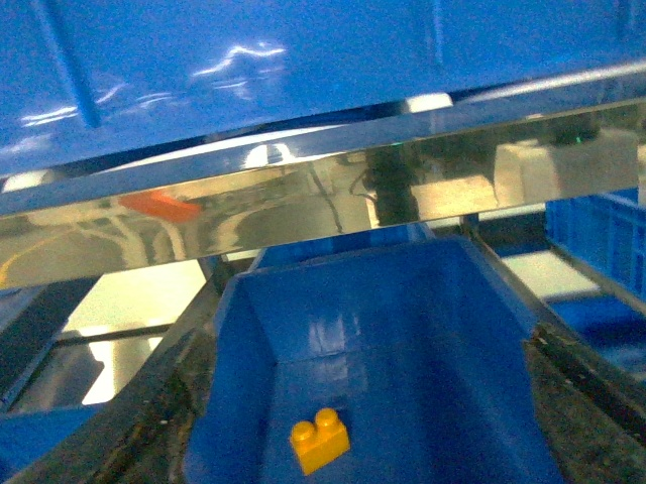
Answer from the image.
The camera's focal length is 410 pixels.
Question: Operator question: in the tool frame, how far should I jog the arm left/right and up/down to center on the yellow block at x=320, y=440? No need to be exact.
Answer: 2 cm left; 36 cm down

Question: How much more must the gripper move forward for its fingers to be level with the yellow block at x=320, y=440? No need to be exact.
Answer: Approx. 22 cm

